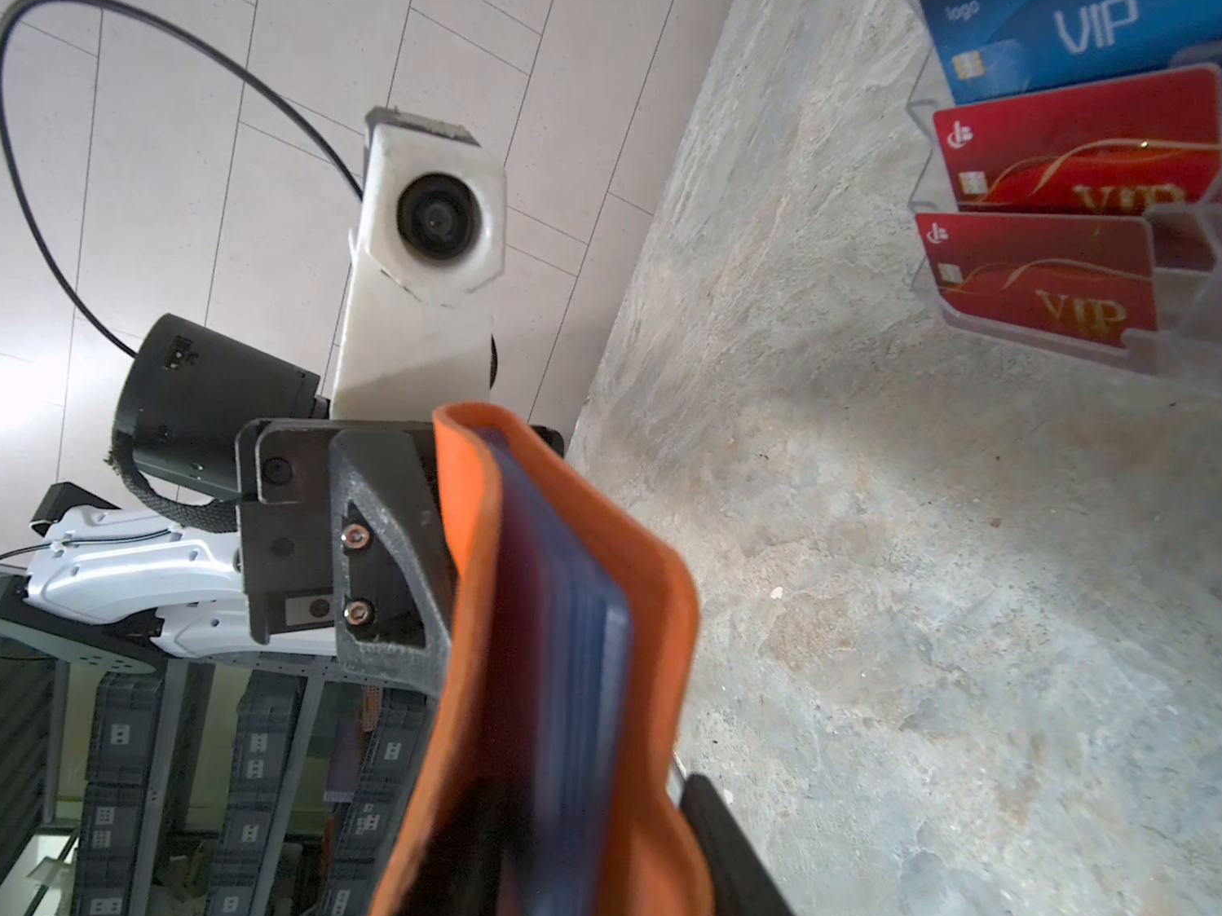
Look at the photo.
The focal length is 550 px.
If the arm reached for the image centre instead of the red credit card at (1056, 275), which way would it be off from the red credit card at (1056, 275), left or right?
Left.
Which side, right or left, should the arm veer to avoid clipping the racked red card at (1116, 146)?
Left.
